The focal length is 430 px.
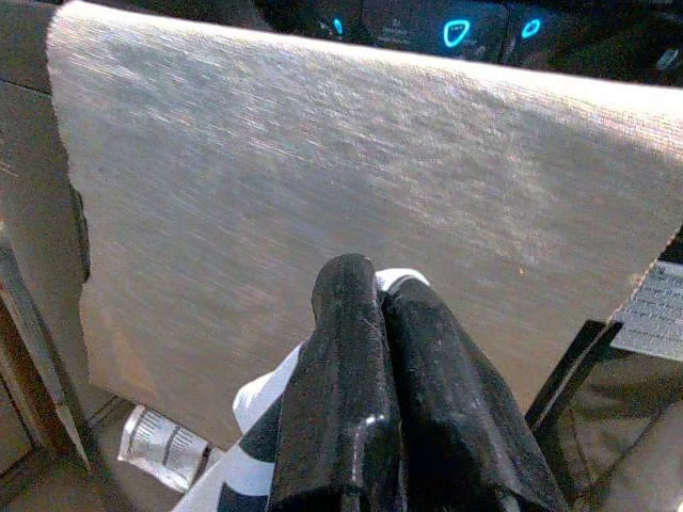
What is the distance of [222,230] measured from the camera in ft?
0.792

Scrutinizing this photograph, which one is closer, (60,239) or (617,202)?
(617,202)

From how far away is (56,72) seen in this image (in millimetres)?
253

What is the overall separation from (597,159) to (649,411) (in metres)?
0.127

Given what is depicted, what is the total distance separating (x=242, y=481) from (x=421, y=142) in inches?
5.96

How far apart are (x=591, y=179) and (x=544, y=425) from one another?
5.04 inches

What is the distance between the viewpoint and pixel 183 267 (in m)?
0.266

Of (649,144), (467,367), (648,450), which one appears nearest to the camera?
(467,367)

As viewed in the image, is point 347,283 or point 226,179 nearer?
point 347,283

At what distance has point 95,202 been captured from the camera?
282 millimetres

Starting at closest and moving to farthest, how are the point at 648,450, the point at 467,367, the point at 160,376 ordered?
the point at 467,367 → the point at 648,450 → the point at 160,376

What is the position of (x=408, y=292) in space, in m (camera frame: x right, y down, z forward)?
(0.013, 0.008, 0.083)

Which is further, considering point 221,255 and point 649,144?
point 221,255

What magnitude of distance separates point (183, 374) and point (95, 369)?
10.8 cm

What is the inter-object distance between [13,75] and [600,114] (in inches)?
14.00

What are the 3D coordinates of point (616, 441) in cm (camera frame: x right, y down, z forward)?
(14.0, 9.8, 21.9)

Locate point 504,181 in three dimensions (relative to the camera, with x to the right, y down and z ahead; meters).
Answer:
(0.067, -0.028, 0.177)

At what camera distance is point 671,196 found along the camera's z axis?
157 millimetres

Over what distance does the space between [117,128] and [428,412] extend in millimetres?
255

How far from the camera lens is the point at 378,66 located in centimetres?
18.4

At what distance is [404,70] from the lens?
180mm

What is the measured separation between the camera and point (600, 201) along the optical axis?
0.546ft

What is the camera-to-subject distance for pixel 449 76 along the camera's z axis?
0.174 m
